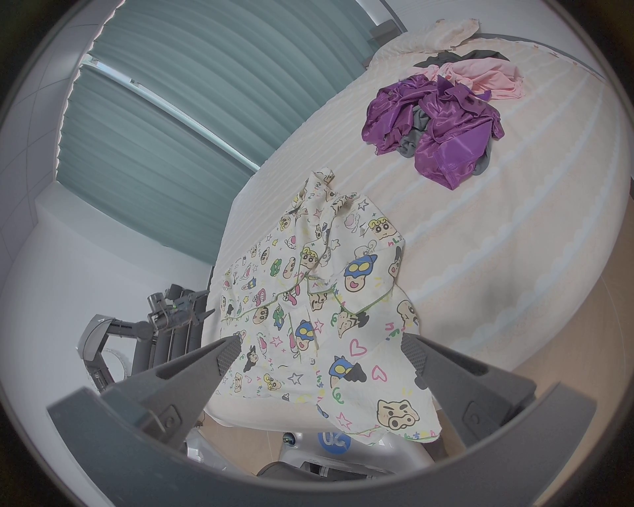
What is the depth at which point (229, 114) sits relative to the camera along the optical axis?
3.603 feet

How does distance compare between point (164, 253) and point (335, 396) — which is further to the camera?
point (164, 253)

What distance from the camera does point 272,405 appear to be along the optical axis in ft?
0.796

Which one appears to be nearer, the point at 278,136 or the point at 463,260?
the point at 463,260

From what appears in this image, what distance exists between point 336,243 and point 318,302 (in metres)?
0.102

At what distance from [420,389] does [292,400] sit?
0.180 metres

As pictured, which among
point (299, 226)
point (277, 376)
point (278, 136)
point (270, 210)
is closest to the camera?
point (277, 376)

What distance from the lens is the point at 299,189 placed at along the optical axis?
1.755 ft

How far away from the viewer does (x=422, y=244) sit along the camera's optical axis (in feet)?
0.682

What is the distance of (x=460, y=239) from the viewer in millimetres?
174

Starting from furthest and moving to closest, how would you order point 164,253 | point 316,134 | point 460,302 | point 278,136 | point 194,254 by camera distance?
point 194,254, point 164,253, point 278,136, point 316,134, point 460,302

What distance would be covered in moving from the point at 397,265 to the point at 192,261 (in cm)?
273.9

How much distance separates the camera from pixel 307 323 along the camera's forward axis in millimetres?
275

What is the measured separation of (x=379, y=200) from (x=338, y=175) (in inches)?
6.94

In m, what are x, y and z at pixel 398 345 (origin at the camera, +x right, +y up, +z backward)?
(0.087, -0.097, -0.158)

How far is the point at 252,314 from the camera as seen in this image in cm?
38.7

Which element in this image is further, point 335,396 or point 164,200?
point 164,200

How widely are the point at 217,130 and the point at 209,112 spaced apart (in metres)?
0.177

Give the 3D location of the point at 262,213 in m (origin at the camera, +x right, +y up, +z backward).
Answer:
(-0.227, 0.169, -0.679)

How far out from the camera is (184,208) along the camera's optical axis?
1.633 meters

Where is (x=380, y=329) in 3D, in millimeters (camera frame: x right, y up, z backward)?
(69, -83, -170)

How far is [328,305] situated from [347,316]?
5.5cm

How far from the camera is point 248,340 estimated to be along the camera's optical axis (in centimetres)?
36.6
